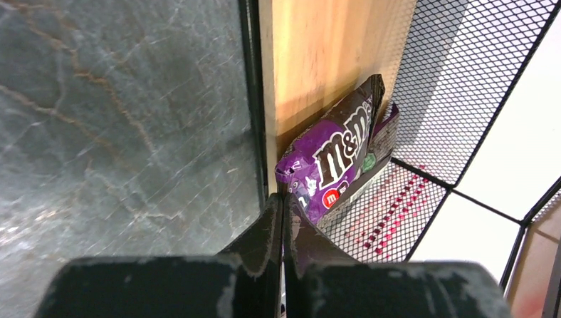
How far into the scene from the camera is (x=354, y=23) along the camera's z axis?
0.167 m

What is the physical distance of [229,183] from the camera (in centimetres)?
17.5

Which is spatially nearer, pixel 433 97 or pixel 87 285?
pixel 87 285

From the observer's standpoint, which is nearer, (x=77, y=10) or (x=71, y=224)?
(x=77, y=10)

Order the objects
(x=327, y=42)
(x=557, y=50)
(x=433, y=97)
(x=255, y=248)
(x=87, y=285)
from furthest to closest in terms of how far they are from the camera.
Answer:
(x=433, y=97) → (x=557, y=50) → (x=327, y=42) → (x=255, y=248) → (x=87, y=285)

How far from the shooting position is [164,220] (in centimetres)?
14.8

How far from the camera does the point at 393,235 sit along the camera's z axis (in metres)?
0.347

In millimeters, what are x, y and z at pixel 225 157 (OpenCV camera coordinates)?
(-29, -1, 161)

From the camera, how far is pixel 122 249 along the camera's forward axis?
0.135 meters

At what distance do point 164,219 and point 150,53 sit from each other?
0.257 ft

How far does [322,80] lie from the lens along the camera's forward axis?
0.168m

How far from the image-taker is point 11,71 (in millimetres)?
80

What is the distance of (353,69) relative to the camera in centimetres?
19.0

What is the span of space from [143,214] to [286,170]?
6.8 cm

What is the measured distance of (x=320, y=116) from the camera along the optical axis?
0.185 meters

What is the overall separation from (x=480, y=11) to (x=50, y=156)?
0.490m

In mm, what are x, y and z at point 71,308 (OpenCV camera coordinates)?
(-21, 15, 31)

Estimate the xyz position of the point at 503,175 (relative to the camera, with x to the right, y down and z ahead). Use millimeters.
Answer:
(363, 26, 487)

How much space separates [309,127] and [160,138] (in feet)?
0.265

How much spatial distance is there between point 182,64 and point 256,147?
72 millimetres

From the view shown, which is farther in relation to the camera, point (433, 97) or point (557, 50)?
point (433, 97)

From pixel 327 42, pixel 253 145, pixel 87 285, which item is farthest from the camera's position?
pixel 253 145
